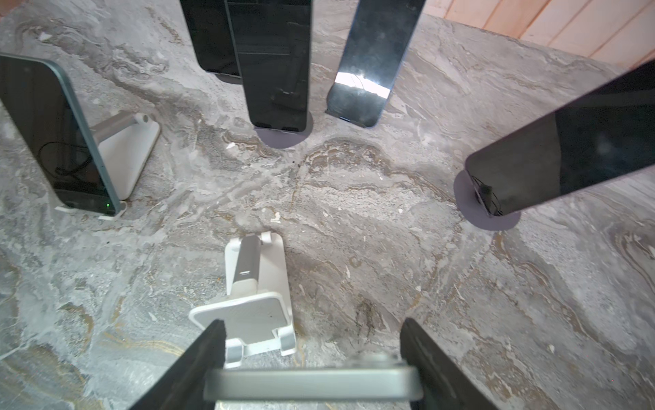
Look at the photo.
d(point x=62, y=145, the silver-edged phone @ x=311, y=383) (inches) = 12
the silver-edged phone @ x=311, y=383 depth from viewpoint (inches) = 3
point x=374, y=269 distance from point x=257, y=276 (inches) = 5
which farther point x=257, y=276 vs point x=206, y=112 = point x=206, y=112
